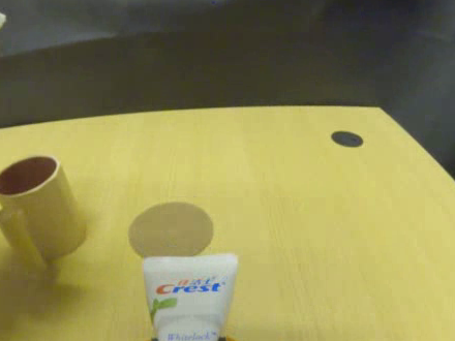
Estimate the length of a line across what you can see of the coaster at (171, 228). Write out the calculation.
True size ≈ 9.5 cm
Edge pixels: (128, 231), (213, 227)
Apparent size = √((213 - 128)² + (231 - 227)²) = 85 px
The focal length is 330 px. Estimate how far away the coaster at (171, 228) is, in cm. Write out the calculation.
Distance = focal length · true size / apparent size = 330 · 9.5 / 85 = 36.9 cm
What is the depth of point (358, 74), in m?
0.527
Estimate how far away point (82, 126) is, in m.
0.587
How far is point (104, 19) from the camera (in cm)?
47.8
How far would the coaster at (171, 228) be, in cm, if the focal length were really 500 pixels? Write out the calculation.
Distance = focal length · true size / apparent size = 500 · 9.5 / 85 = 55.9 cm
